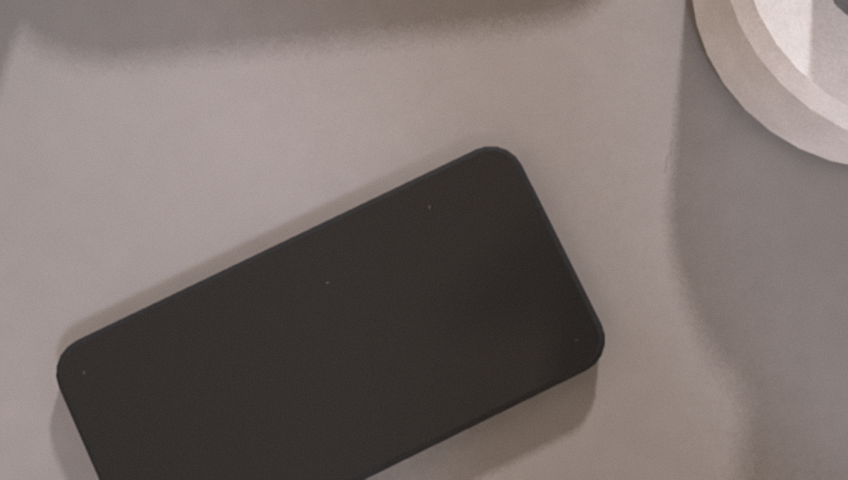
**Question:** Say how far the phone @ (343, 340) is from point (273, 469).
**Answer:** Just about 4.1 centimeters.

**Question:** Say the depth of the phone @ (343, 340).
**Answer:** The phone @ (343, 340) sits about 25.1 centimeters away.

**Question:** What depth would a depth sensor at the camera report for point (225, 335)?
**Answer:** It's about 25.1 centimeters away.

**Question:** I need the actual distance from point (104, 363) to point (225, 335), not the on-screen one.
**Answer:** Best guess: 3.5 centimeters.

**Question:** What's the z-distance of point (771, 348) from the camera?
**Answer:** I'd estimate 25.8 centimeters.

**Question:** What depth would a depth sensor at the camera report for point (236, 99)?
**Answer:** It's 26.7 centimeters away.

